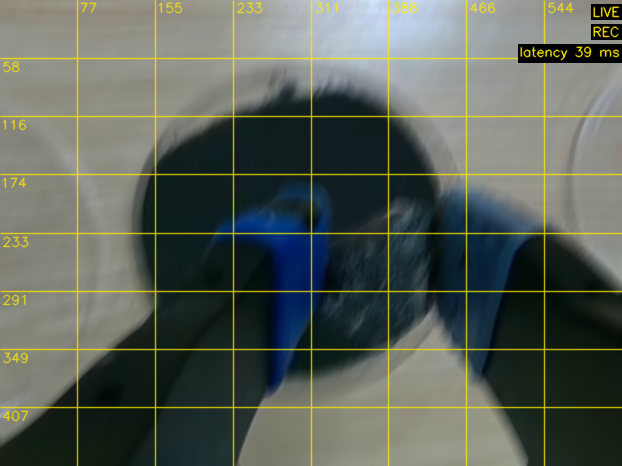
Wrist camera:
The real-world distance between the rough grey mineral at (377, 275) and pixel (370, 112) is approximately 6 centimetres.
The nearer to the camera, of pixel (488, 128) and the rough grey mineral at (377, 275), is the rough grey mineral at (377, 275).
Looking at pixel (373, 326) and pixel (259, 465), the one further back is pixel (259, 465).
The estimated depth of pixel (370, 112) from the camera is 19 centimetres.
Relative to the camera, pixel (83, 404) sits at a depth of 8 centimetres.
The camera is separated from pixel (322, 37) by 19 centimetres.
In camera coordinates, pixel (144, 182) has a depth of 18 centimetres.
